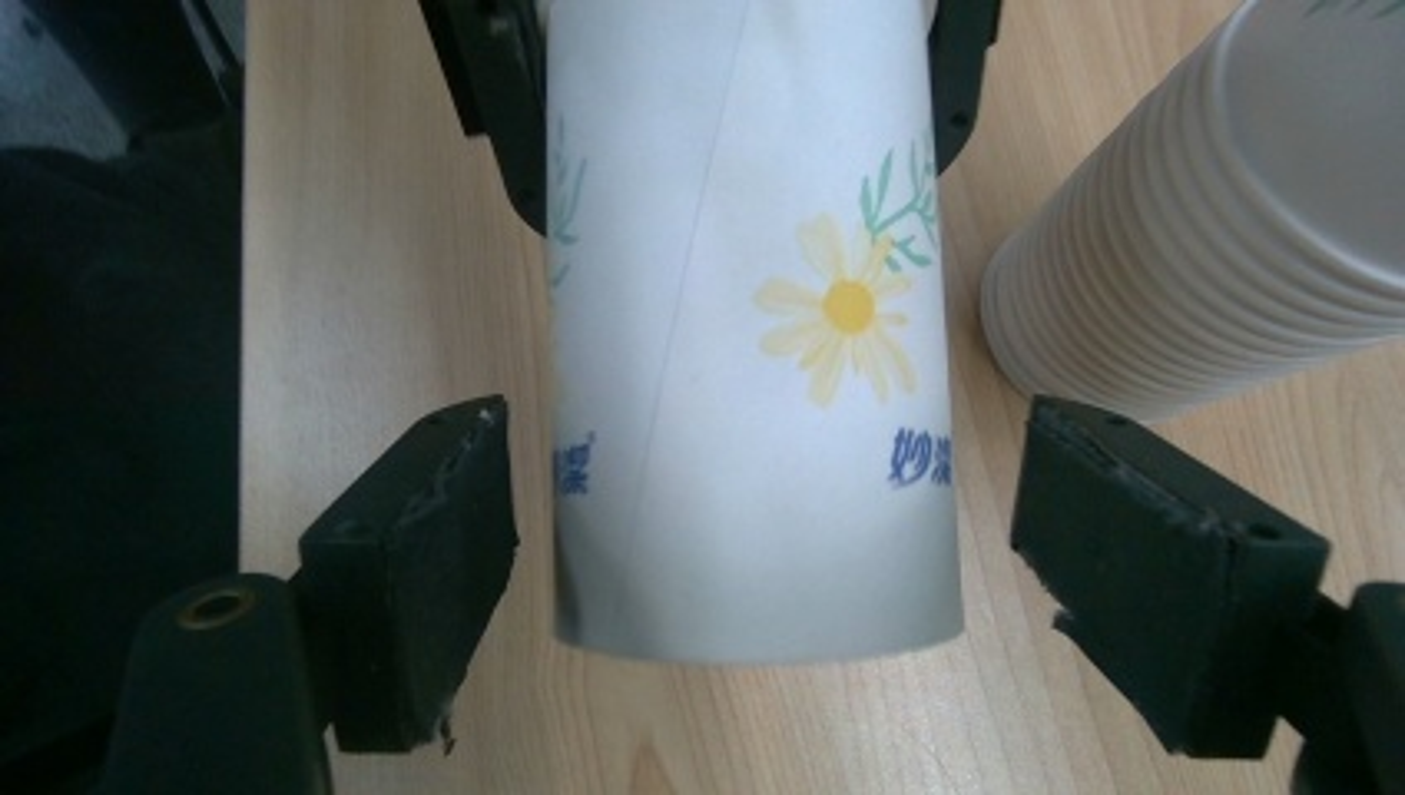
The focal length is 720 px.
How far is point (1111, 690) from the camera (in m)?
0.20
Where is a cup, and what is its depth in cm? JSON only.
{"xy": [753, 332], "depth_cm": 7.5}
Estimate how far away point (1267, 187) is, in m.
0.12
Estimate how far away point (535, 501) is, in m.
0.20
